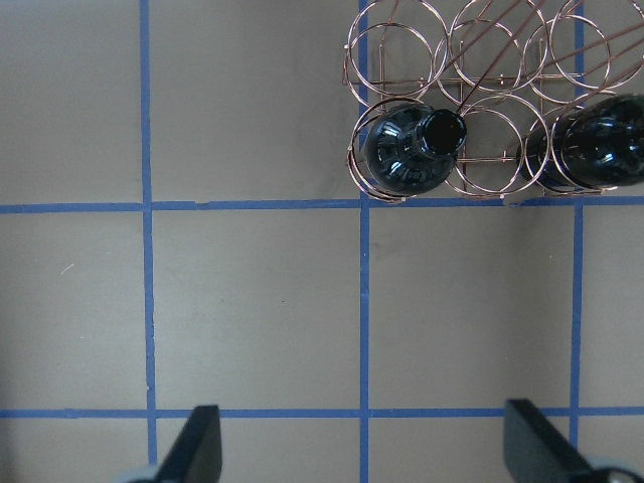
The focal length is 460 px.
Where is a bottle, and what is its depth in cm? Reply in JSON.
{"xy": [413, 143], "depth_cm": 29.3}
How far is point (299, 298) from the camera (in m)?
0.526
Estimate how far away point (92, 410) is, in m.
0.537
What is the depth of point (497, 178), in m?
0.516
